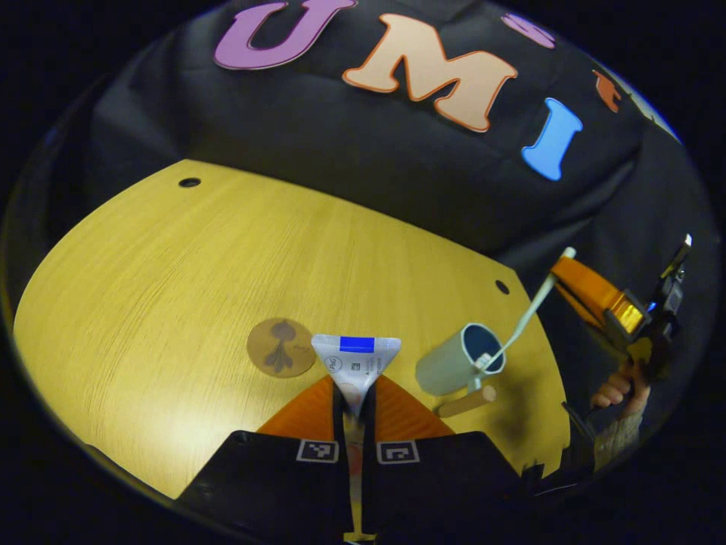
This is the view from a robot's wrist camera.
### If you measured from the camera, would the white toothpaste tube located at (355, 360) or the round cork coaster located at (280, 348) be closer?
white toothpaste tube

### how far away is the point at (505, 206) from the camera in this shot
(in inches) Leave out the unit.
21.8

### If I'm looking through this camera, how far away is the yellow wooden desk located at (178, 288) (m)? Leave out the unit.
0.261

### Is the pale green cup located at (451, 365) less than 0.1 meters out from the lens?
no

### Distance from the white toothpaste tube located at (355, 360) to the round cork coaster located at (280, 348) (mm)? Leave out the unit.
183

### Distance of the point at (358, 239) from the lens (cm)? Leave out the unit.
50.1

